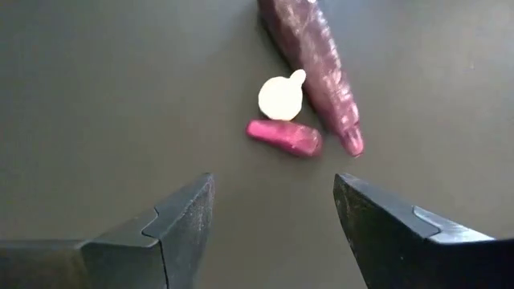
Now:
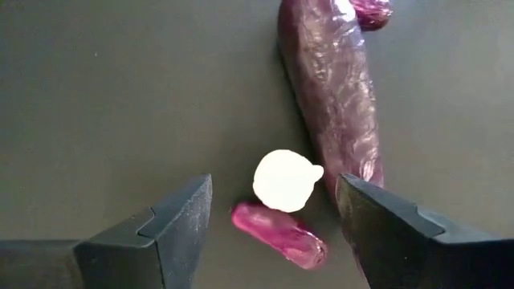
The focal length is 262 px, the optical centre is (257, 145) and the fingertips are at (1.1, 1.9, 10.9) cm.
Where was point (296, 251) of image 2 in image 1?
[299, 141]
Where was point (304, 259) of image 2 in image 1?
[306, 145]
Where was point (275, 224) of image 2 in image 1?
[280, 128]
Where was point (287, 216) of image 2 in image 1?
[288, 122]
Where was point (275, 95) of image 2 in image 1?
[263, 52]
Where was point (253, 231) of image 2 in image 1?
[264, 135]
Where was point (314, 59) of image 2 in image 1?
[287, 14]
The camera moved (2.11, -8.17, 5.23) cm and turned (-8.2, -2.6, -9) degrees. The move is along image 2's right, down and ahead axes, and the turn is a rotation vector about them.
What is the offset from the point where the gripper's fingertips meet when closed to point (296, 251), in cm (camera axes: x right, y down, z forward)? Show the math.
Same point in image 1: (299, 141)
Lens distortion: small
Without the rotation = (299, 141) rotated by (8.2, 2.6, 9) degrees = (315, 111)
Disparity in y = 111 - 251 = -140 px
Pixels from centre = 111 - 145 = -34 px
Depth = (focal length * move down - pixels from centre * move ahead) / disparity = (262 * (-8.17) - (-34) * 5.23) / (-140) = (-2140.54 - (-177.82)) / (-140) = -1962.72 / (-140) = 14.0 cm
Right of the camera = (x - centre x) * depth / focal length = (296 - 257) * 14.0 / 262 = 2.1 cm
Down from the camera = (y - centre y) * depth / focal length = (251 - 145) * 14.0 / 262 = 5.7 cm
Offset = (right, down, depth) - fingertips = (2.1, 5.7, 14.0) - (1.1, 1.9, 10.9) = (1.0, 3.8, 3.1) cm
Would the fingertips close on that exact spot? no
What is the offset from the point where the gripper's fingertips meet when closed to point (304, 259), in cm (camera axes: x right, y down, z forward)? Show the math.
Same point in image 1: (306, 145)
Lens distortion: small
Without the rotation = (306, 145) rotated by (8.2, 2.6, 9) degrees = (321, 116)
Disparity in y = 116 - 259 = -143 px
Pixels from centre = 116 - 145 = -29 px
Depth = (focal length * move down - pixels from centre * move ahead) / disparity = (262 * (-8.17) - (-29) * 5.23) / (-143) = (-2140.54 - (-151.67)) / (-143) = -1988.87 / (-143) = 13.9 cm
Right of the camera = (x - centre x) * depth / focal length = (304 - 257) * 13.9 / 262 = 2.5 cm
Down from the camera = (y - centre y) * depth / focal length = (259 - 145) * 13.9 / 262 = 6.0 cm
Offset = (right, down, depth) - fingertips = (2.5, 6.0, 13.9) - (1.1, 1.9, 10.9) = (1.4, 4.1, 3.0) cm
Would the fingertips close on that exact spot? no
